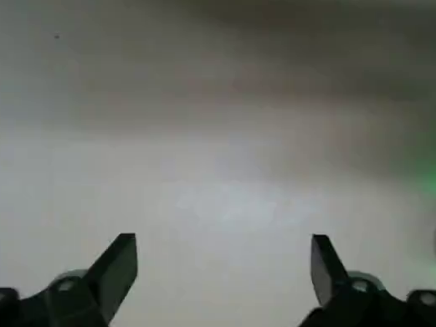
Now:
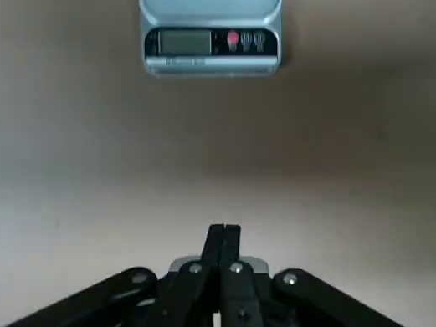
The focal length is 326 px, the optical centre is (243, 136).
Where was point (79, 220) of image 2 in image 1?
[77, 38]
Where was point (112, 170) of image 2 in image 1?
out of view
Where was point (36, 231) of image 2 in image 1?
[35, 43]
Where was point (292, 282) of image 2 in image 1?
on the gripper
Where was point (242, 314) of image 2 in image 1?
on the gripper
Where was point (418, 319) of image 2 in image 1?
[361, 167]
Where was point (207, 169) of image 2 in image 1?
[194, 8]
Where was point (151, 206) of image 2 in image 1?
[144, 35]
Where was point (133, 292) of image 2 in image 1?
on the gripper
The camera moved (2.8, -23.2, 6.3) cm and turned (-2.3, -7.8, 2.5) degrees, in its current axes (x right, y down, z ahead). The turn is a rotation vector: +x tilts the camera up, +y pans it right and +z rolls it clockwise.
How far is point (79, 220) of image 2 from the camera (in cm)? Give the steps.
In image 1: (77, 38)
Lens distortion: small
Corrected for the turn = (77, 38) rotated by (2.3, 7.8, -2.5) degrees = (124, 36)
Parallax in y = 36 - 220 = -184 px
Pixels from centre = 36 - 136 = -100 px
Depth = (focal length × move down - pixels from centre × move ahead) / parallax = (326 × (-23.2) - (-100) × 6.3) / (-184) = (-7563.2 - (-630)) / (-184) = -6933.2 / (-184) = 37.7 cm
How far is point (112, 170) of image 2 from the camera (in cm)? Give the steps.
In image 1: out of view, so can't triangulate
Depth by eye ≈ 36.9 cm
